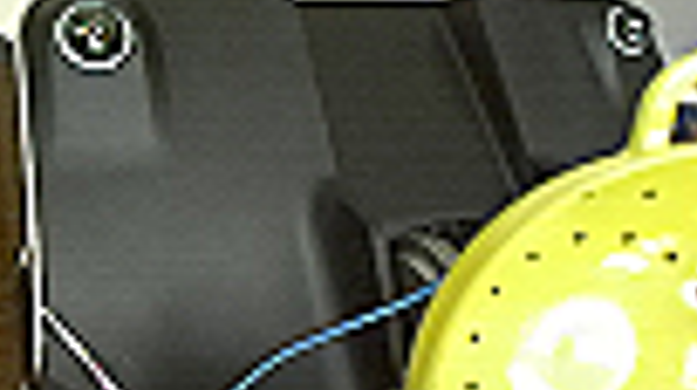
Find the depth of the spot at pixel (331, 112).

Around 54.0 centimetres

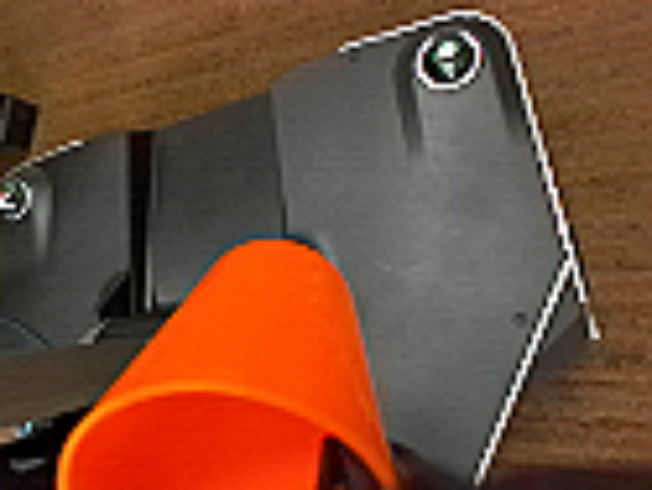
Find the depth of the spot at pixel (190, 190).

Around 54.5 centimetres

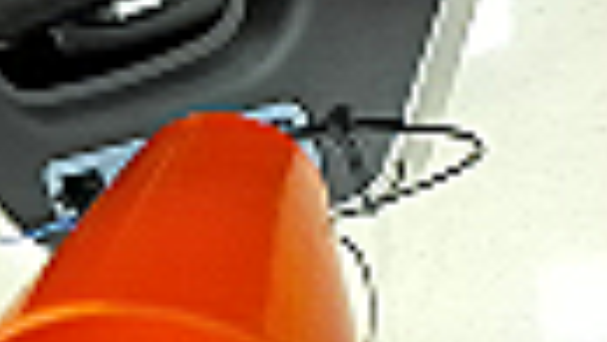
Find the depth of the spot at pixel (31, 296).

Around 11.8 centimetres

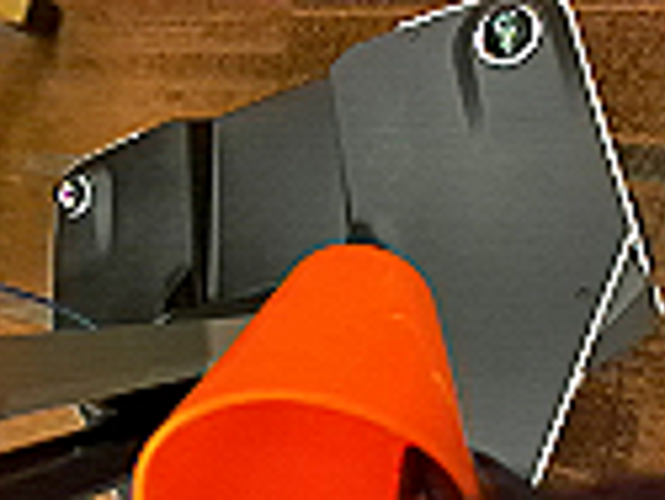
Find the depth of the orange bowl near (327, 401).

Around 9.5 centimetres

